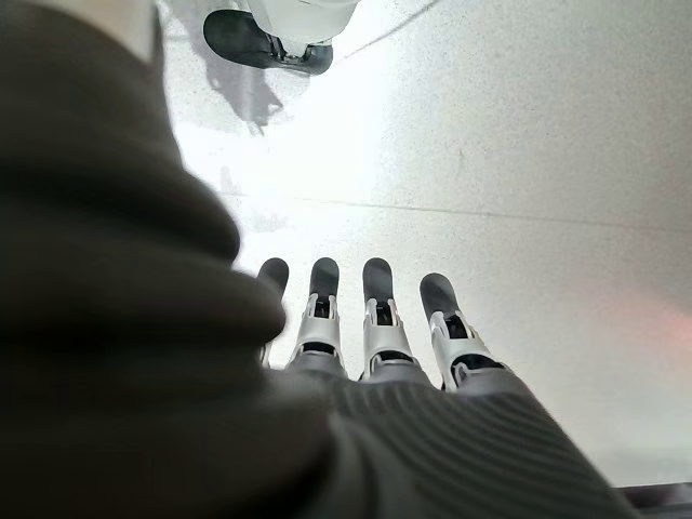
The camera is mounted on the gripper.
### what depth is the pale floor at pixel (541, 131) at
[meters]
Close to 0.552 m.

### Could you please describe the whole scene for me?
A robotic hand with pale finger segments and dark fingertips reaches over a pale, speckled surface with a thin line across it. A dark, ribbed, blurry shape fills much of the left side, and another white part with dark tips is partly visible at the top. A bright glare lights the surface, and there is a faint reddish glow at the right.

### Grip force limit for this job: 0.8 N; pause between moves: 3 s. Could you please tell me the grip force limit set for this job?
It is 0.8 N.

### Give the depth of the surface at (398, 195) relative to the camera. [meters]
It's about 0.581 m away.

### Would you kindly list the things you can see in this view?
I can see robotic fingers with dark tips, a dark ribbed part, a white part with dark tips at the top, and a pale surface.

